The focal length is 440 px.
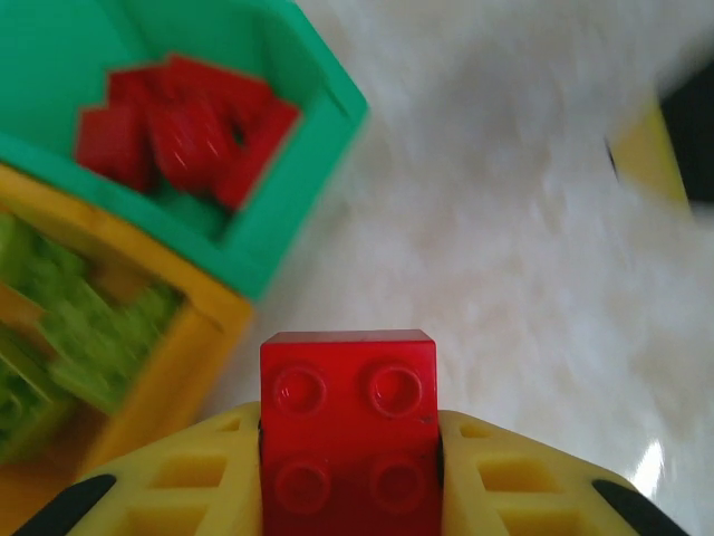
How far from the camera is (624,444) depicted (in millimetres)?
200

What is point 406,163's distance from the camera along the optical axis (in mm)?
254

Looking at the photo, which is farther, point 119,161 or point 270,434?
point 119,161

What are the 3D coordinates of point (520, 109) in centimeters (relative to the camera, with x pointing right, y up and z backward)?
(10.2, 9.7, -26.1)

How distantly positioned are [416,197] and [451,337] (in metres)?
0.080

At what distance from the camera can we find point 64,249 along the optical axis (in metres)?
0.229

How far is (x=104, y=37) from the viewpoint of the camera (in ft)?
0.825

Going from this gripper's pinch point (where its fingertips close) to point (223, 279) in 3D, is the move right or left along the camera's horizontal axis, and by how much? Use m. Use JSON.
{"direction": "left", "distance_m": 0.055}

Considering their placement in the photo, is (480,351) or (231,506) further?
(480,351)

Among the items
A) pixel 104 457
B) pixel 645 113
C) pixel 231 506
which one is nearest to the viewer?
pixel 231 506

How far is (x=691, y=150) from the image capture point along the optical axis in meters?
0.115

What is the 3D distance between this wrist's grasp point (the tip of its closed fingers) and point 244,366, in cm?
14.0

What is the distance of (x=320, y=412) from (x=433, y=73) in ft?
0.833

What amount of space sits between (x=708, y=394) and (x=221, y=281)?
9.12 inches

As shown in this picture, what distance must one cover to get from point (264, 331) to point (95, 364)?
0.255ft

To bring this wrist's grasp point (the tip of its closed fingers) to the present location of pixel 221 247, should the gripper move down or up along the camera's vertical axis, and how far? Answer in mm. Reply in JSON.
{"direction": "up", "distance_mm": 45}

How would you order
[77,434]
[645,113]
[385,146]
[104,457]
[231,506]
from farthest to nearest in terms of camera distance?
[385,146] → [77,434] → [104,457] → [645,113] → [231,506]

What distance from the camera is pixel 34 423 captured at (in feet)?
0.602

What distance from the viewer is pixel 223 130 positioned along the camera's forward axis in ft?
0.688

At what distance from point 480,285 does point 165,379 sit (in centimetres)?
15.6

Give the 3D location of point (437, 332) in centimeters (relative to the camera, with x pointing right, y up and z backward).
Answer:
(4.5, -3.1, -22.2)

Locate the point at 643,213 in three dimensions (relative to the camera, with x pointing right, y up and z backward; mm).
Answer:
(159, 31, -236)

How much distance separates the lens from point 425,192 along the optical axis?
0.812 feet

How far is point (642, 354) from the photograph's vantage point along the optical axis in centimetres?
21.3

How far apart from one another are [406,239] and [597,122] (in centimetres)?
13.5

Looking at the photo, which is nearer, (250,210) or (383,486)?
(383,486)

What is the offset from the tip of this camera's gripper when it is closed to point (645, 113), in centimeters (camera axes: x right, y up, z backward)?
(8.2, 7.8, -2.7)
